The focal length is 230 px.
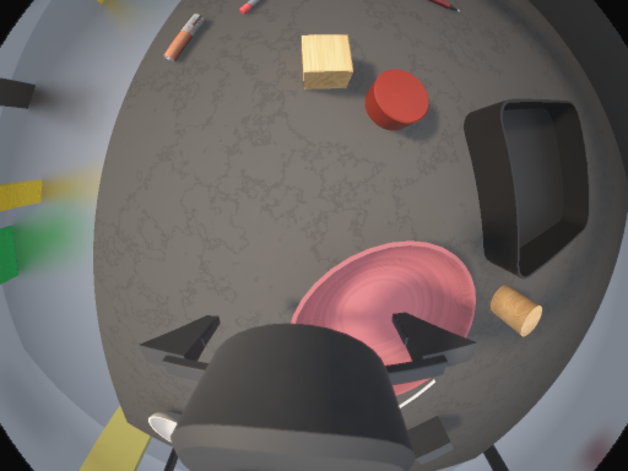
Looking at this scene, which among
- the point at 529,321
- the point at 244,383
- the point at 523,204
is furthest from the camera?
the point at 523,204

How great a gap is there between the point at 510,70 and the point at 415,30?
134 mm

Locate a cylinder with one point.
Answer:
[396, 99]

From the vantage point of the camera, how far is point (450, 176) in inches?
6.72

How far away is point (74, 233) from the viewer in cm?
89.2

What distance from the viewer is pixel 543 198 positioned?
0.174m

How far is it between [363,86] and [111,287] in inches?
13.06

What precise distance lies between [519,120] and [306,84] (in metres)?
0.232

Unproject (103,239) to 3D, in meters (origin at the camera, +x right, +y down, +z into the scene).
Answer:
(-0.229, 0.005, 0.173)

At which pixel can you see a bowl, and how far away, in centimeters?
(388, 291), 18.8 centimeters

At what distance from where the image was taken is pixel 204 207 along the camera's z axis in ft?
0.560

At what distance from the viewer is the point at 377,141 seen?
0.536ft

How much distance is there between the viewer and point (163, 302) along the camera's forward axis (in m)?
0.190

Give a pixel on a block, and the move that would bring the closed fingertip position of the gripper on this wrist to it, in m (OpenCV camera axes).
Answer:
(326, 61), offset (0.015, -0.166, -0.010)

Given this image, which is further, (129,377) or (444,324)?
(129,377)

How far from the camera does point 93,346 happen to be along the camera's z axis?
3.631 feet

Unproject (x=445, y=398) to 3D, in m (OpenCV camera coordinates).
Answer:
(0.202, 0.249, 0.244)

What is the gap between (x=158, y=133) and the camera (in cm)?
15.3

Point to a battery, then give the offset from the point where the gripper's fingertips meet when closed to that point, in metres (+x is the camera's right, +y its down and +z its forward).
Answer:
(184, 37), offset (-0.108, -0.226, -0.007)

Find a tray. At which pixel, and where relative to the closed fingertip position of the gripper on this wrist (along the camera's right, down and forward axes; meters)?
(531, 180), offset (0.255, -0.114, 0.040)

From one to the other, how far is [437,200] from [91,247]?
165.5cm

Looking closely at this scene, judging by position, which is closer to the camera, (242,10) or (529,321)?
(242,10)
